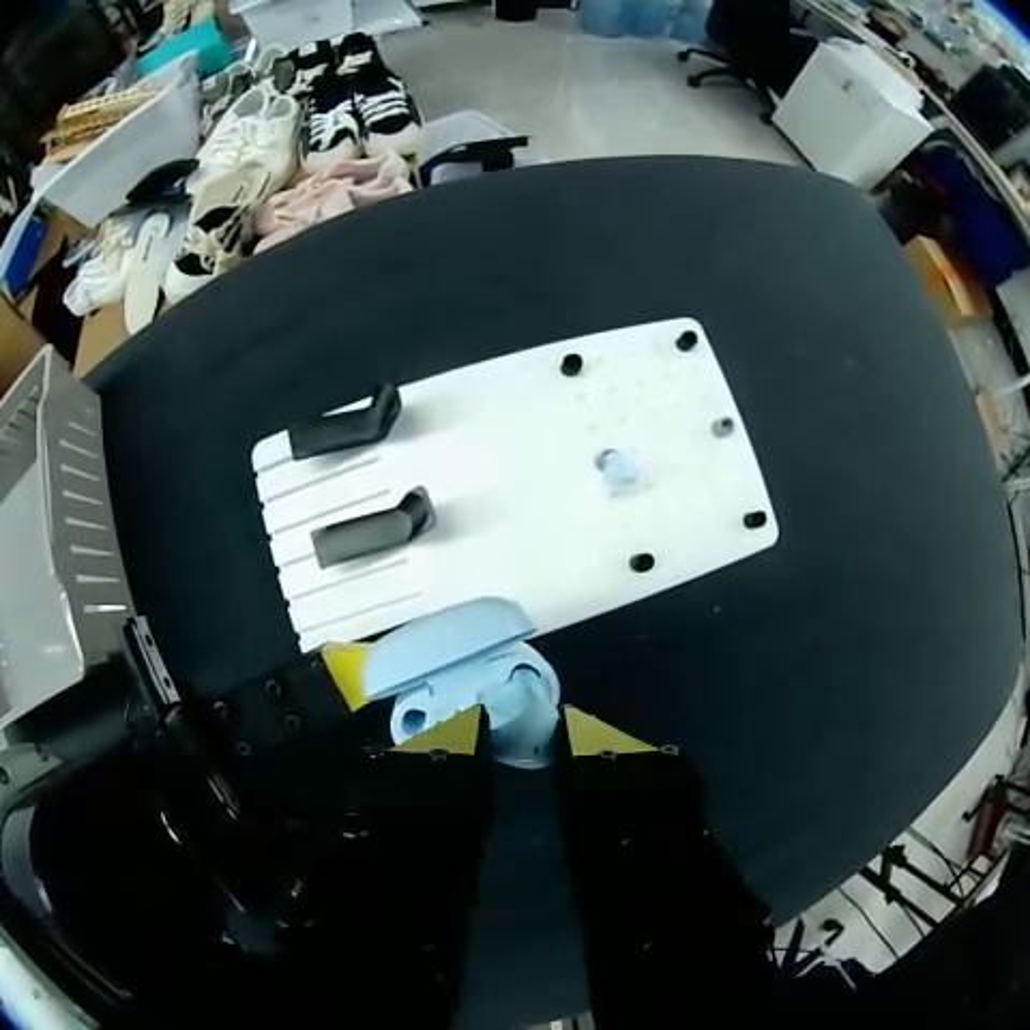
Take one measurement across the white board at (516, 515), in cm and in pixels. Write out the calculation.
Actual span ~ 15.9 cm
Opposite edges: (467, 367), (554, 629)
Span in the image = sqrt((554 - 467)**2 + (629 - 367)**2) = 276 px
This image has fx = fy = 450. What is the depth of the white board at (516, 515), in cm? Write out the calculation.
Distance = focal length * actual span / span in the image = 450 * 15.9 / 276 = 25.9 cm
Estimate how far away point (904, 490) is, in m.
0.28
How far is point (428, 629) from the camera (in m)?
0.11
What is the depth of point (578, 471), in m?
0.25
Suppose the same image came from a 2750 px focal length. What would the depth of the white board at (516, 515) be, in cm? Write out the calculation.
Distance = focal length * actual span / span in the image = 2750 * 15.9 / 276 = 158.4 cm
